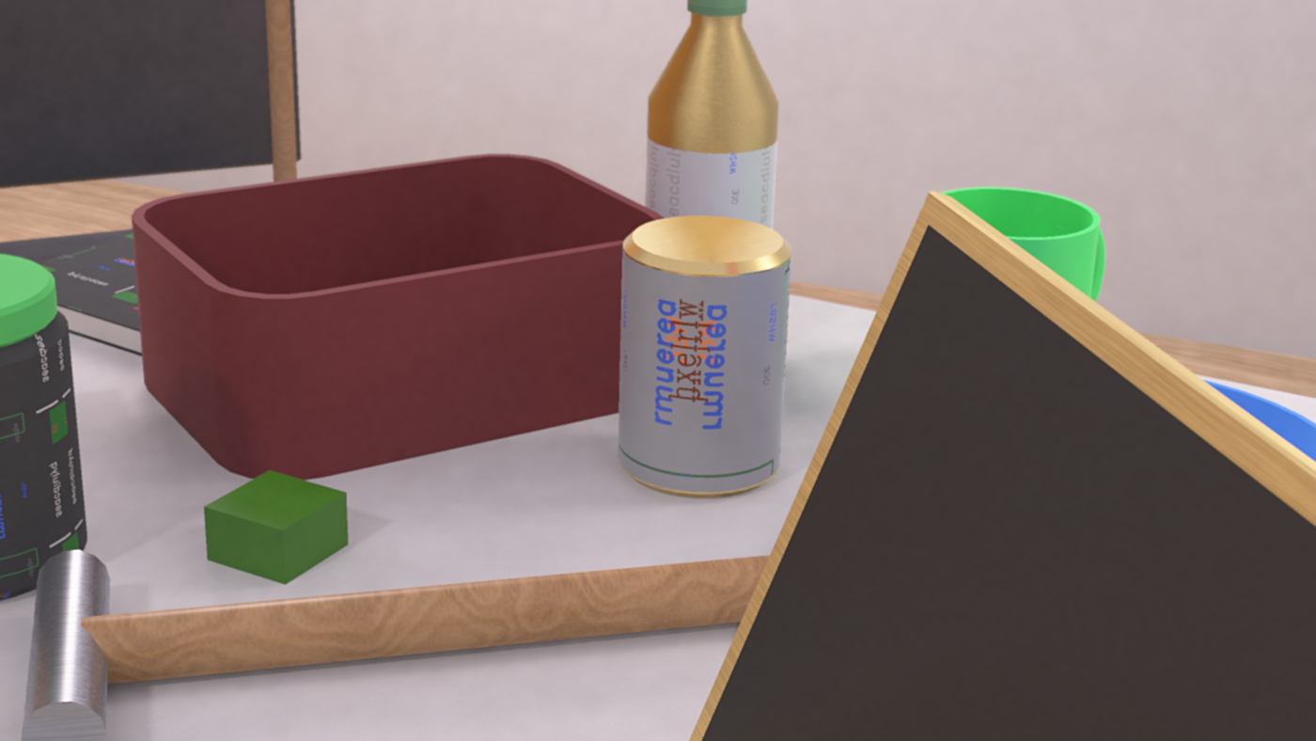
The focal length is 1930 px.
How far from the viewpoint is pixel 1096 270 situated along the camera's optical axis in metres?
0.999

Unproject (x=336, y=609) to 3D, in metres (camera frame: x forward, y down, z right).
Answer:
(0.703, 0.087, -0.117)

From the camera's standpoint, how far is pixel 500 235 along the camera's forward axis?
105.9 cm

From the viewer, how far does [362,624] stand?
2.303ft

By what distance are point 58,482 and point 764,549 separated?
286 mm

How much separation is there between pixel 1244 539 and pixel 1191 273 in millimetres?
2974

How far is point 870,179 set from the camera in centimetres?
342.4

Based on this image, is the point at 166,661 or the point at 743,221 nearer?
the point at 166,661

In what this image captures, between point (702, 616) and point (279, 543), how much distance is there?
0.171 meters

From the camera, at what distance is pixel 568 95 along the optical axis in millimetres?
3578

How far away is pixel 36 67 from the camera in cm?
212.4

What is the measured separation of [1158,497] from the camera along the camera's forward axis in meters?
0.446

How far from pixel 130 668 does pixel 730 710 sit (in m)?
0.221

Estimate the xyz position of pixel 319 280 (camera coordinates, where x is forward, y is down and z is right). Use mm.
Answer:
(1013, -47, -178)

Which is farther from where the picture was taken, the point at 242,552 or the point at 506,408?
the point at 506,408

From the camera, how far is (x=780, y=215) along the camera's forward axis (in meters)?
3.509

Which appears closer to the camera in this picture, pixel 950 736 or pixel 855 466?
pixel 950 736
